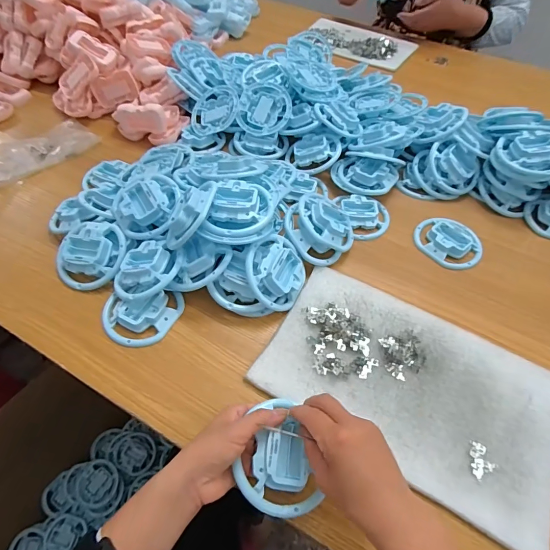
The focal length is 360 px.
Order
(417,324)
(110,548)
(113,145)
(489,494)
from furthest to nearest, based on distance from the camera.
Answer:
(113,145)
(417,324)
(489,494)
(110,548)

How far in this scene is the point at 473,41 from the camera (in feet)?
3.376

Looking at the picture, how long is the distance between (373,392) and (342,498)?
0.522 ft

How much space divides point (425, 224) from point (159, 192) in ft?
1.372

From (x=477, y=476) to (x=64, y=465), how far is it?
95.4 cm

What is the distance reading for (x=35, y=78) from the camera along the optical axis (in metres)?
0.799

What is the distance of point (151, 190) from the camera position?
50.8 centimetres

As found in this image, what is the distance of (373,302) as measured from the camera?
0.502 metres

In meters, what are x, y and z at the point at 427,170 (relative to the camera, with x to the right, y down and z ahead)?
(0.269, -0.184, 0.635)

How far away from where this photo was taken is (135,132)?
69.4 cm

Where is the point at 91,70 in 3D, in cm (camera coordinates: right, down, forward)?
(-35.6, -39.6, 69.9)

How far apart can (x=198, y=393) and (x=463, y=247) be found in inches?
17.20

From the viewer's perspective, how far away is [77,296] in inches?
19.40

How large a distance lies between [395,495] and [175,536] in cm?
19.2

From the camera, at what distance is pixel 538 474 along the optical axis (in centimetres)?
37.9

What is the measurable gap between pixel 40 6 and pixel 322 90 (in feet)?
2.019

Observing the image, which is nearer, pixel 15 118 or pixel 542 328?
pixel 542 328

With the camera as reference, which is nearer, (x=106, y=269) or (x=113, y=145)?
(x=106, y=269)

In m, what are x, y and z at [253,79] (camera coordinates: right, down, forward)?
(-0.041, -0.372, 0.687)

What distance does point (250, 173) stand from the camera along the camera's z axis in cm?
52.4

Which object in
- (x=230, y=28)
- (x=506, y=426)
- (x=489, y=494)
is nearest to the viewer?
(x=489, y=494)

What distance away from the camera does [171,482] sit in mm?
310
